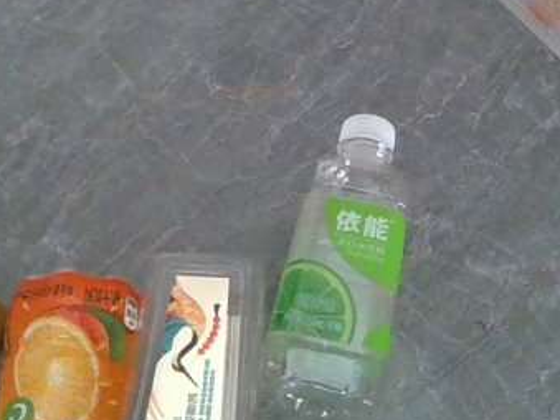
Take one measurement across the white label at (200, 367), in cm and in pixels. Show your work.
Actual size ≈ 3.0 cm
Opposite edges: (157, 361), (224, 371)
Size in the image = √((224 − 157)² + (371 − 361)²) = 68 px
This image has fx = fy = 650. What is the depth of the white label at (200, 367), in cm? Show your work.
Distance = focal length × actual size ÷ size in the image = 650 × 3.0 ÷ 68 = 28.7 cm
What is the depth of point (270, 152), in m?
0.41
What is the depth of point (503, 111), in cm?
43.1
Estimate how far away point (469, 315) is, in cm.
35.3
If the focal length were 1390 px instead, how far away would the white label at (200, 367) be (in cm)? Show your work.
Distance = focal length × actual size ÷ size in the image = 1390 × 3.0 ÷ 68 = 61.3 cm
